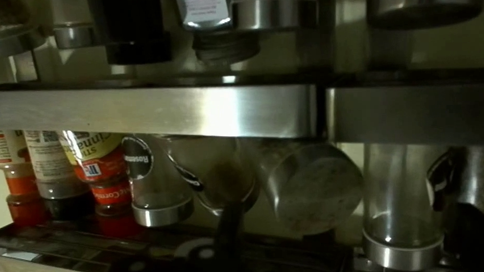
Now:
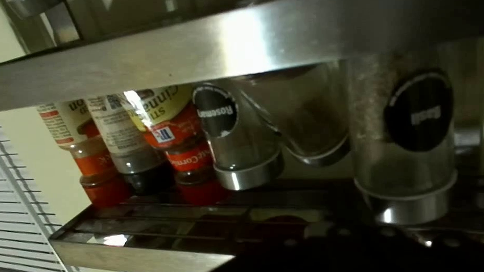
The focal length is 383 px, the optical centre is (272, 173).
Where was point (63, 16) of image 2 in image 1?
[28, 61]
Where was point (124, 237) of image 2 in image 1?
[33, 254]
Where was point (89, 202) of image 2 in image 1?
[11, 220]
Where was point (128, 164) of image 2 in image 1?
[50, 190]
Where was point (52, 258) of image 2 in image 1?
out of view
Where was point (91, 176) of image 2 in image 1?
[18, 195]
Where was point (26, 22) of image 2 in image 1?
out of view
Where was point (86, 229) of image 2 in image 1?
[1, 244]
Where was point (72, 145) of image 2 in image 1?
[7, 166]
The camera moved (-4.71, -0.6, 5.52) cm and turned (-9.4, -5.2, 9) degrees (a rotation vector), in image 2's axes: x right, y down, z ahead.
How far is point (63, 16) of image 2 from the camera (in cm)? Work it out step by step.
Same point in image 1: (28, 61)
Lens distortion: small
With the camera's turn undone = (28, 61) rotated by (9.4, 5.2, -9) degrees = (44, 35)
Shift in x = 44 - 63 = -19 px
Pixels from centre = 44 - 272 = -228 px
Depth = (focal length * move right - pixels from centre * move ahead) / shift = (383 * (-4.71) - (-228) * 5.52) / (-19) = (-1803.93 - (-1258.56)) / (-19) = -545.37 / (-19) = 28.7 cm
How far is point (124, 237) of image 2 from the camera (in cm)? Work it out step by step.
Same point in image 1: (33, 254)
Lens distortion: small
With the camera's turn undone = (33, 254) rotated by (9.4, 5.2, -9) degrees = (94, 219)
Shift in x = 94 - 124 = -30 px
Pixels from centre = 94 - 272 = -178 px
Depth = (focal length * move right - pixels from centre * move ahead) / shift = (383 * (-4.71) - (-178) * 5.52) / (-30) = (-1803.93 - (-982.56)) / (-30) = -821.37 / (-30) = 27.4 cm
